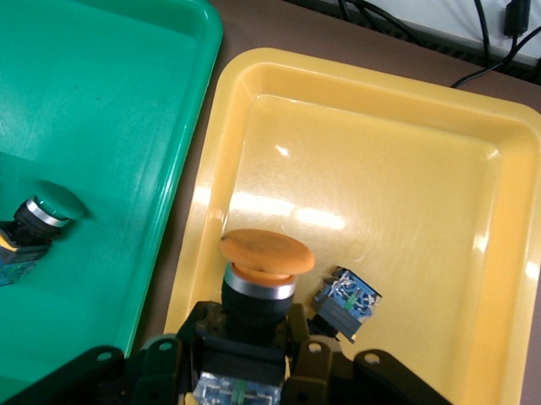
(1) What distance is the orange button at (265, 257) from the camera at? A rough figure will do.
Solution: 5 inches
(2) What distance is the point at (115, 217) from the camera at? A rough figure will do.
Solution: 10 inches
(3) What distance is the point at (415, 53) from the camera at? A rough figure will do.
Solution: 11 inches
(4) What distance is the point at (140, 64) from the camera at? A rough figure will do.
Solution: 10 inches
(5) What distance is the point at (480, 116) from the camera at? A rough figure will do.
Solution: 10 inches
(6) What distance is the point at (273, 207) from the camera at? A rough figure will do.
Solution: 10 inches
